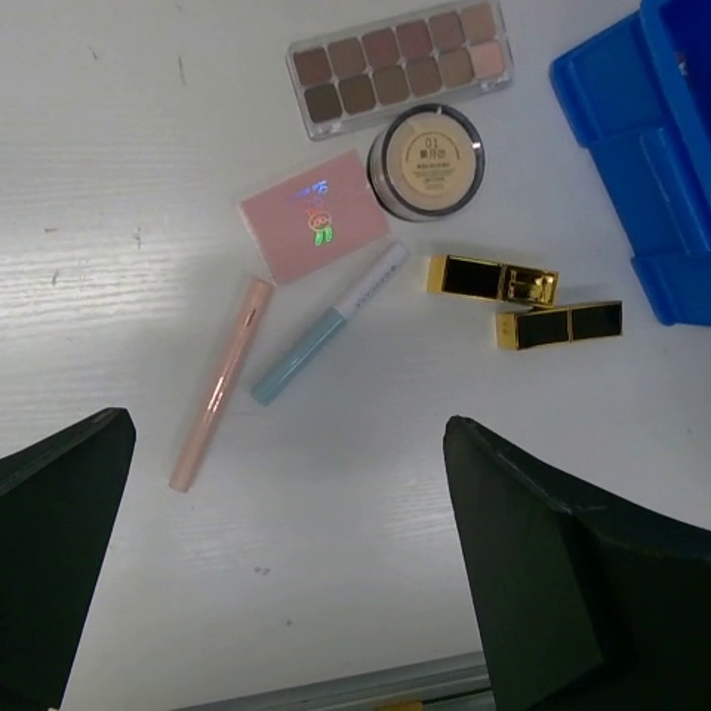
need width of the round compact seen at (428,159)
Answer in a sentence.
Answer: It's about 6.5 cm across.
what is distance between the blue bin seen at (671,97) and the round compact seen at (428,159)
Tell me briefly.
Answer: approx 12.0 cm
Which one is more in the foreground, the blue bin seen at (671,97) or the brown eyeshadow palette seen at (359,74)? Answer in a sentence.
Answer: It's the blue bin.
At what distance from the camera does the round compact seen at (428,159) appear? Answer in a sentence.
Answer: The camera is 32.2 cm from the round compact seen at (428,159).
